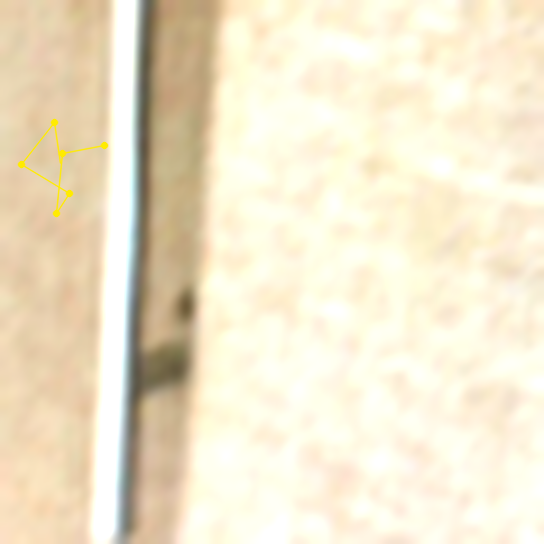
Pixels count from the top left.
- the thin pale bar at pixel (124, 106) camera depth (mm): 377
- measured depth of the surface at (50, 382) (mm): 416
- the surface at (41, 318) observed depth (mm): 416
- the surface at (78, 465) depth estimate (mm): 413
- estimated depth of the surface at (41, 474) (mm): 421
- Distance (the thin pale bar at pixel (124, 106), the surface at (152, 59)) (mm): 16
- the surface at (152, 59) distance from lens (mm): 382
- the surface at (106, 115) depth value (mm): 395
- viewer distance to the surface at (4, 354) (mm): 426
